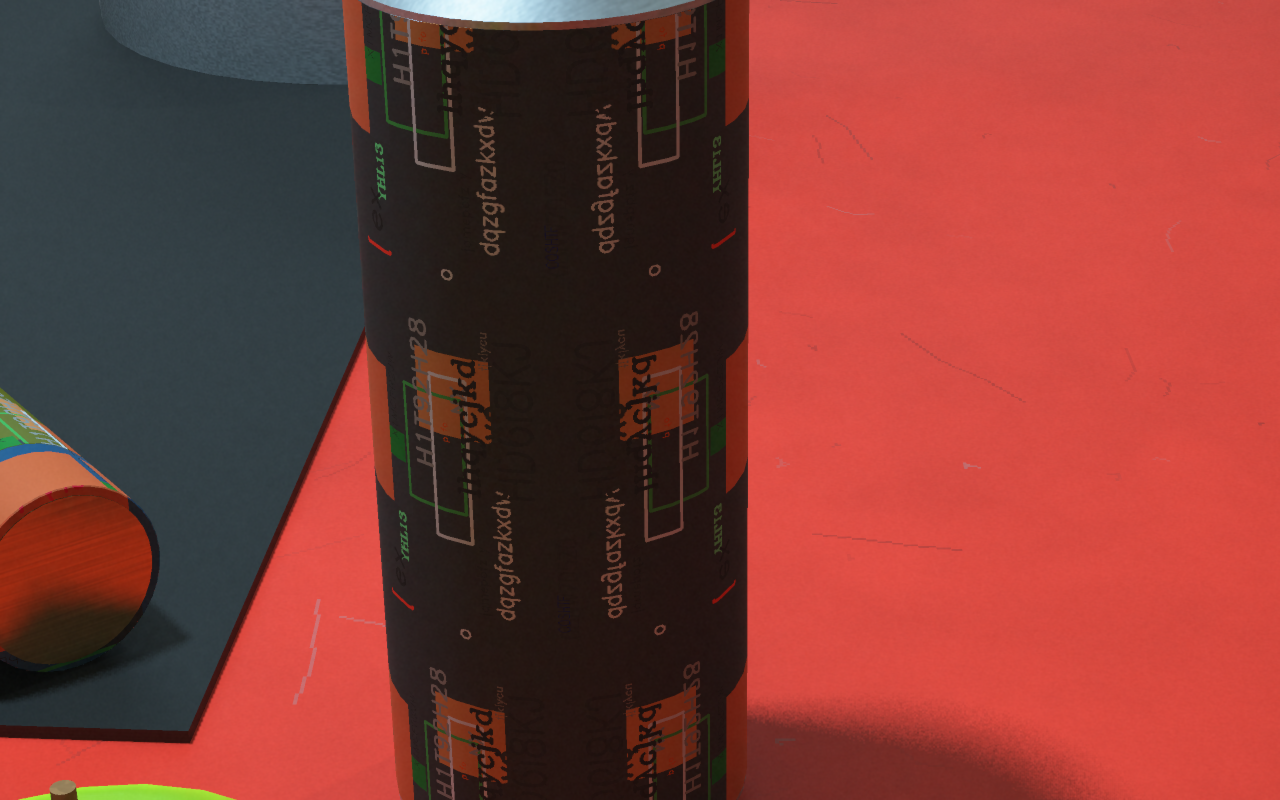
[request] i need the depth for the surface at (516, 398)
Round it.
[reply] 13in
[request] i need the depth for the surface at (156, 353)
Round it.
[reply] 21in
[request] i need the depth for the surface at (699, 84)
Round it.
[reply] 13in
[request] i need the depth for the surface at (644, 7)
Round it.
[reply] 12in
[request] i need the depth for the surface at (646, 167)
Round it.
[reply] 12in
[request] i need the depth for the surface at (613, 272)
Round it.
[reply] 13in
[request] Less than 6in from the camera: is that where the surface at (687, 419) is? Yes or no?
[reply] no
